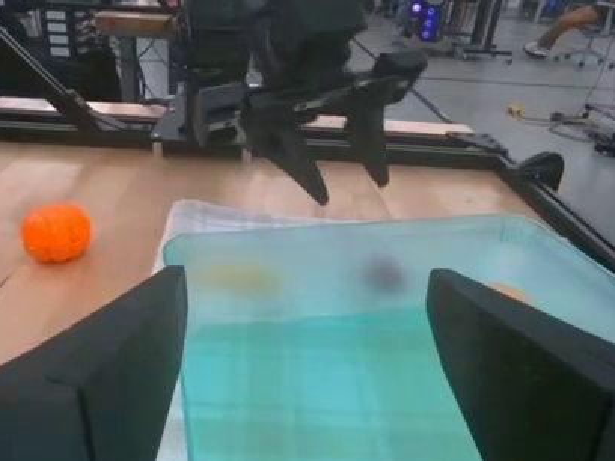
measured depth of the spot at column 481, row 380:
0.09 m
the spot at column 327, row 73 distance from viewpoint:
0.37 m
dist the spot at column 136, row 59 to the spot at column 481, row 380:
1.86 m
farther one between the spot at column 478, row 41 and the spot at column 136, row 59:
The spot at column 478, row 41
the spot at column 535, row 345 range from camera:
0.08 m
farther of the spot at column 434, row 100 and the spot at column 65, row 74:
The spot at column 434, row 100
